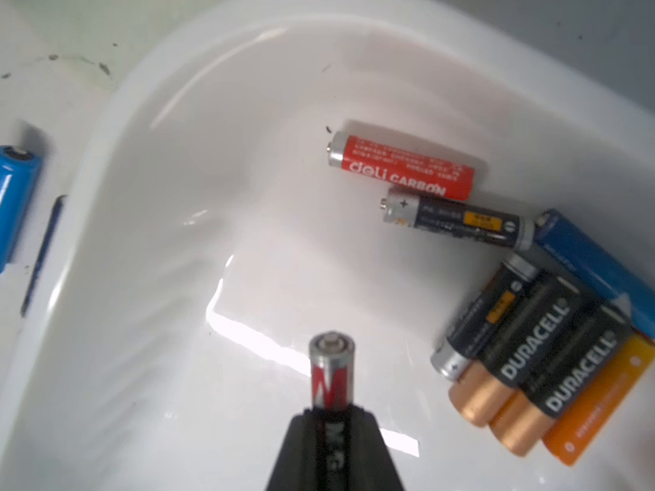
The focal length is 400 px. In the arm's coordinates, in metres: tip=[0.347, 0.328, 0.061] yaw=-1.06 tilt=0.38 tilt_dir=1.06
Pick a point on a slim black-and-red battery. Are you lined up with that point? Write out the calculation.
Slim black-and-red battery: at (331, 347)
Spot straight below the gripper: (348, 338)
Gap right in the image ≈ 0.003 m
Gap up in the image ≈ 0.021 m, ignoring height (the point only appears below the landing spot because of the viewpoint)
Image right, in the arm's axes = (cos(yaw), sin(yaw)) = (cos(-1.06), sin(-1.06)) = (0.489, -0.872)
Image up, in the arm's axes = (-sin(yaw), cos(yaw)) = (0.872, 0.489)
Move = gap right × image right + gap up × image up = 0.003 × (0.489, -0.872) + 0.021 × (0.872, 0.489) = (0.020, 0.008) m
Target = tip + move = (0.347, 0.328) + (0.020, 0.008) = (0.367, 0.336) m
Length of the move = √(0.020² + 0.008²) = 0.022 m
Lined up (within 0.02 m)? 0.022 ≥ 0.02, so no
